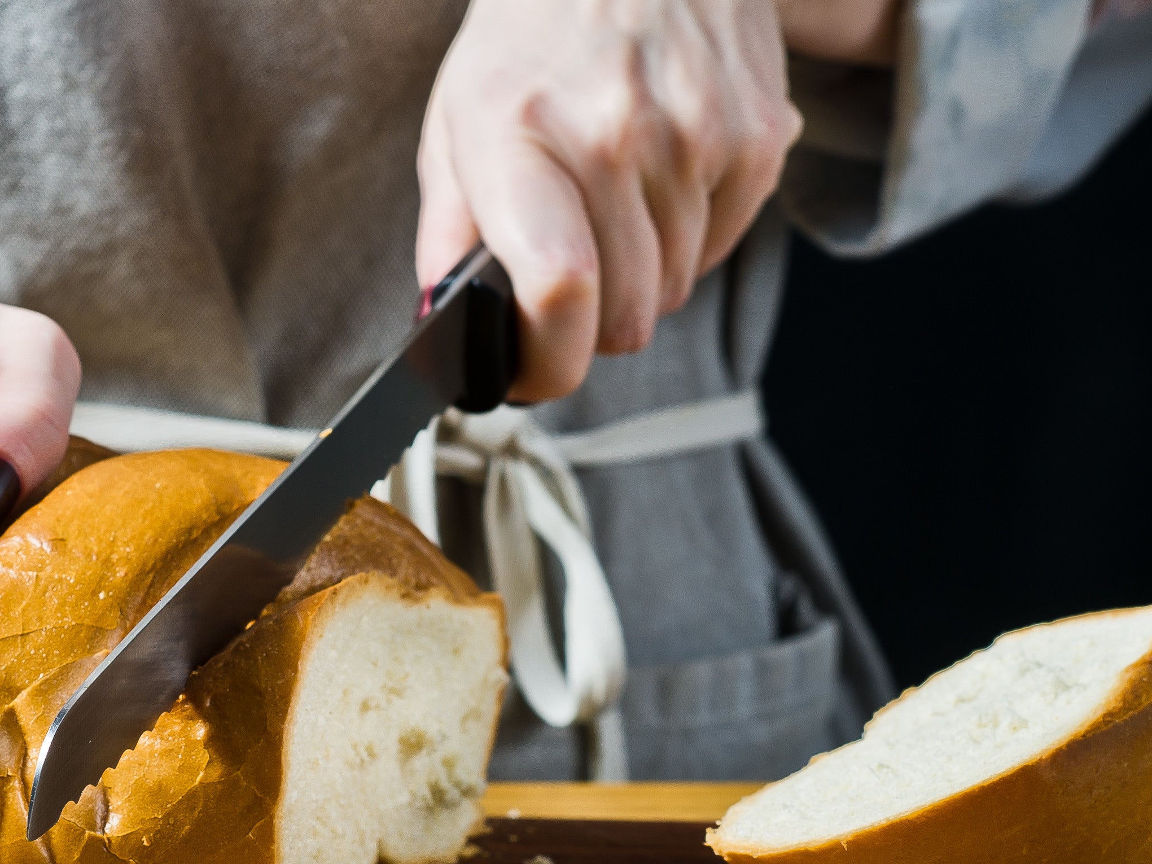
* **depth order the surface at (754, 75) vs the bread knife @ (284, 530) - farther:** the surface at (754, 75)
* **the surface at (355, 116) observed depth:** 82.6 cm
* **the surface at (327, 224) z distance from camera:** 84.1 cm
